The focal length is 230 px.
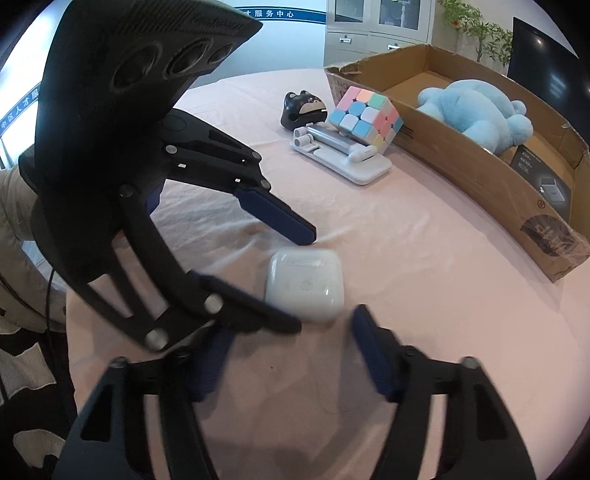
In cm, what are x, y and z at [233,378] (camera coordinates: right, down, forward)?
(-3.1, 7.1, 10.1)

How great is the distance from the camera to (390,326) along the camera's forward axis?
0.119m

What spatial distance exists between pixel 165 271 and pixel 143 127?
0.219 ft

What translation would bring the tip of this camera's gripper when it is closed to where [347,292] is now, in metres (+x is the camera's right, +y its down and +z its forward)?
(0.032, -0.006, 0.005)

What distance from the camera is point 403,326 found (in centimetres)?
11.9

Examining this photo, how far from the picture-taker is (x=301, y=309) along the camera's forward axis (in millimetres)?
112

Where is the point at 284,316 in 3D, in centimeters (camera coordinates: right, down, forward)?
(-0.4, 3.5, 10.3)

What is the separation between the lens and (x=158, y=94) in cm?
6.2

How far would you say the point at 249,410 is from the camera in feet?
0.295

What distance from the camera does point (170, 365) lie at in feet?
0.219

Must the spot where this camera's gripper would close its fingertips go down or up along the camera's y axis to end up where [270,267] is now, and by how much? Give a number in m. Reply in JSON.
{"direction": "up", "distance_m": 0.022}

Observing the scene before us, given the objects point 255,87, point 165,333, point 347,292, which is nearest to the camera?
point 165,333

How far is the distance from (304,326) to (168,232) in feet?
0.424

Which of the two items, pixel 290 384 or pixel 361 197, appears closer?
pixel 290 384

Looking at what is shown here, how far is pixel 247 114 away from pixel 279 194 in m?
0.239

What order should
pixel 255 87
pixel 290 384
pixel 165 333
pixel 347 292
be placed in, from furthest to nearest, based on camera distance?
pixel 255 87
pixel 347 292
pixel 290 384
pixel 165 333

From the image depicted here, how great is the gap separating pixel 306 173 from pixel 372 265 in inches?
4.55

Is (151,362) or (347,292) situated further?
(347,292)

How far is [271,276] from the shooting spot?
12.2 centimetres

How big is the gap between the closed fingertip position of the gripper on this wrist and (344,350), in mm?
39

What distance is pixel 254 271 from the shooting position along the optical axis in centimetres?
14.4

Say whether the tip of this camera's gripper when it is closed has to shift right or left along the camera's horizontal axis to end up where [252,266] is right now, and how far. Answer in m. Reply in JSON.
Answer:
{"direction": "left", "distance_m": 0.027}

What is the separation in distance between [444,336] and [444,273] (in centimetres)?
5.1

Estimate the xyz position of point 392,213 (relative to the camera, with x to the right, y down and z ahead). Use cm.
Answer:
(8.6, -2.5, 18.1)

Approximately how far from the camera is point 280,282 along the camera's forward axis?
0.387ft

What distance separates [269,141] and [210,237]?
0.163 m

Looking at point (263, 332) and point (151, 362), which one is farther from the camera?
point (263, 332)
